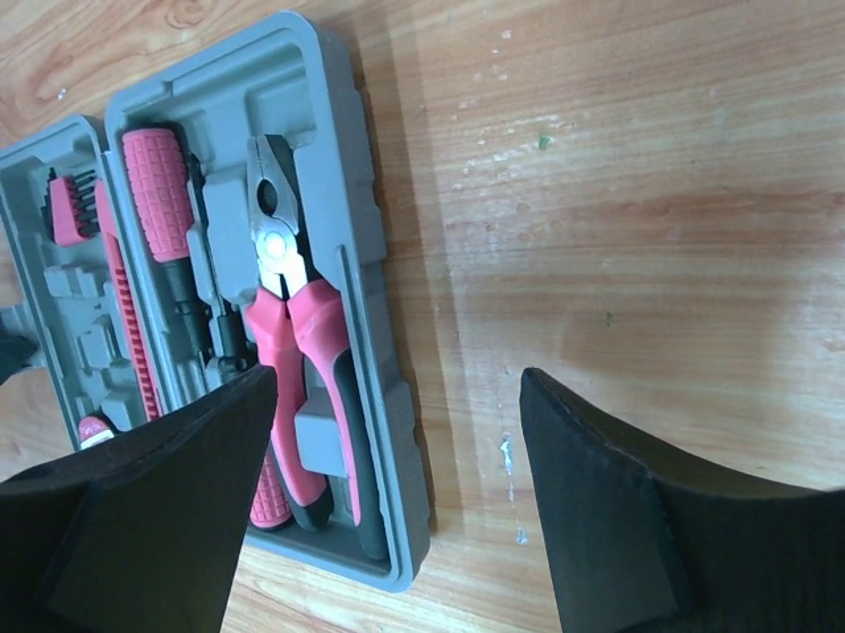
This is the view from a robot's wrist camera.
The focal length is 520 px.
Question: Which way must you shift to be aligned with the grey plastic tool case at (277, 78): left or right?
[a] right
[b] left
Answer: b

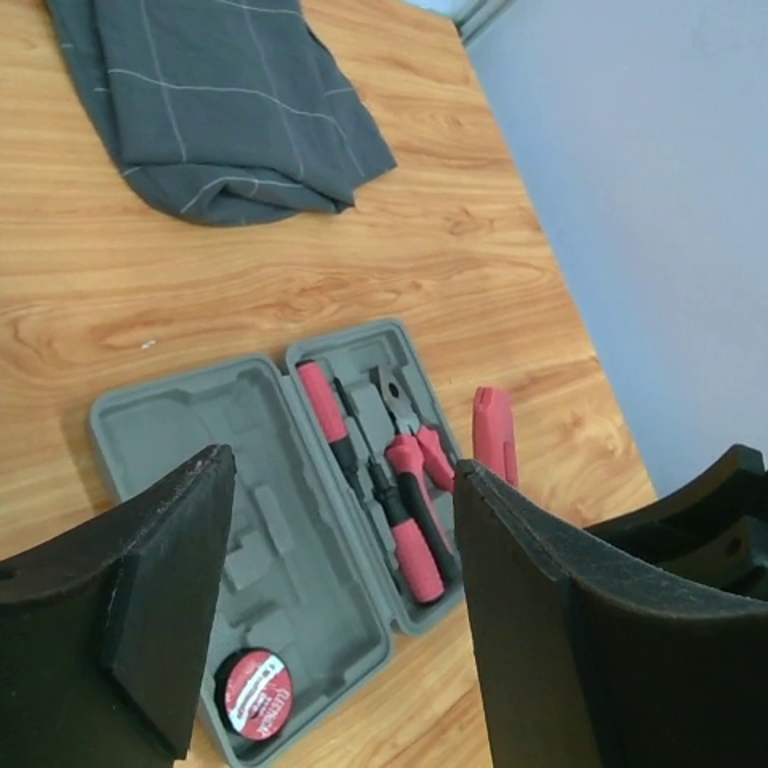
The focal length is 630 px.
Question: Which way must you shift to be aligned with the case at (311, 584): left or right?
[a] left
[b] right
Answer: a

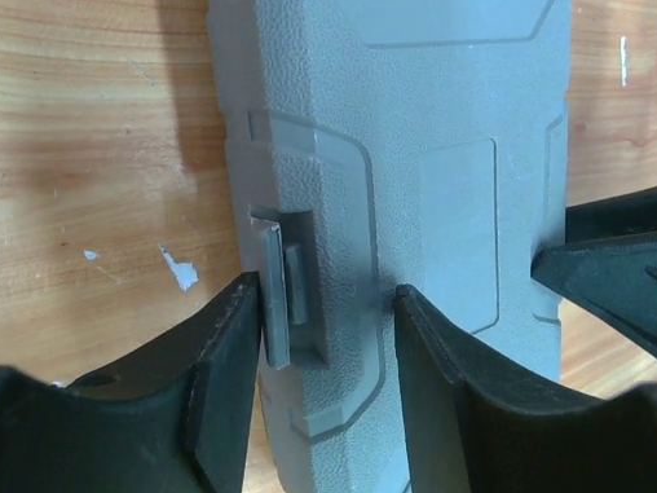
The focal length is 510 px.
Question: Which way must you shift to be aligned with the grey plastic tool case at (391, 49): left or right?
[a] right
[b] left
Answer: a

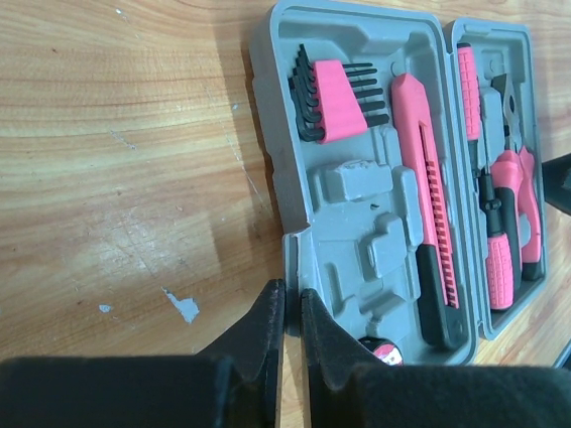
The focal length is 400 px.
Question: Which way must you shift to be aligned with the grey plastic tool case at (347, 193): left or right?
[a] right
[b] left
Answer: a

